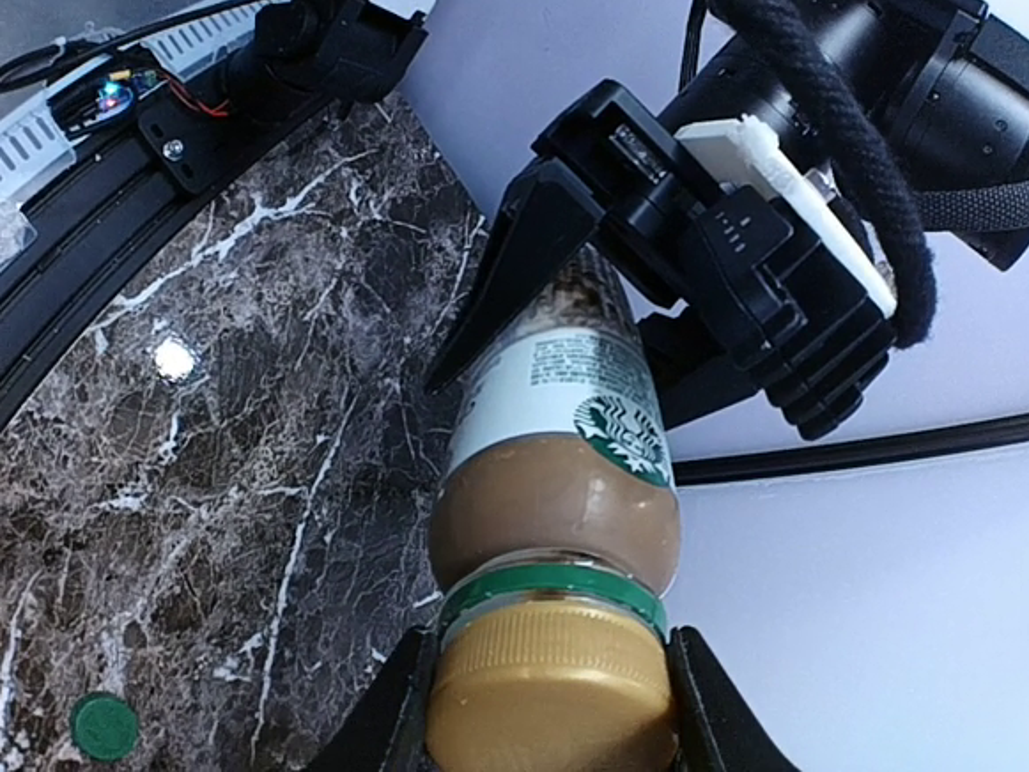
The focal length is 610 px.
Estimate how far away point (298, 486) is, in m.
0.39
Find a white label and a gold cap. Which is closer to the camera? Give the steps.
White label: at (572, 381), depth ~ 12.2 cm
Gold cap: at (549, 684), depth ~ 7.1 cm
Compare the depths: 7.1 < 12.2
Closer: gold cap
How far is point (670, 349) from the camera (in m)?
0.17
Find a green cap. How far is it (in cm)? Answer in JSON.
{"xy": [103, 723], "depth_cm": 22.6}
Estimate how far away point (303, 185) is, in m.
0.43
